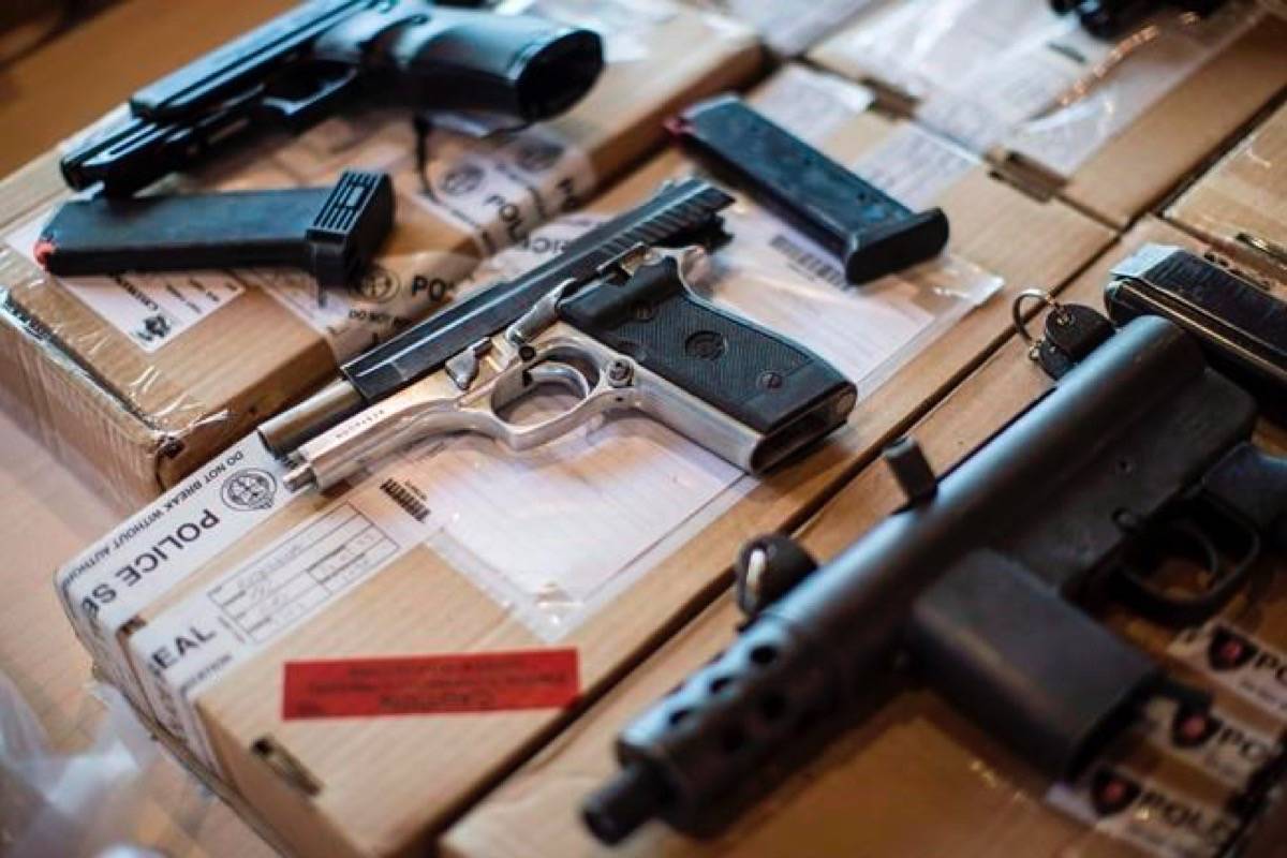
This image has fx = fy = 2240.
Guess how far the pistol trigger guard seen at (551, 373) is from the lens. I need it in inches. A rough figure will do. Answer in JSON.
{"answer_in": 33}

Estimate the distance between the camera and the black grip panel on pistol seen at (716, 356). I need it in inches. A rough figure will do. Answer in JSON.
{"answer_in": 32}

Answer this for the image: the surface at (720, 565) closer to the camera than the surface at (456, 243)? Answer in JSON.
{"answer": true}

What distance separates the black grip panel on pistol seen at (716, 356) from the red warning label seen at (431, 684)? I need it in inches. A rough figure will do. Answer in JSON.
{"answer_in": 6}

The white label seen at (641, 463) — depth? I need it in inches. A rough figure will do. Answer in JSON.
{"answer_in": 32}

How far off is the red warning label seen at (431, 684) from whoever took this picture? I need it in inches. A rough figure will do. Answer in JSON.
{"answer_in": 30}

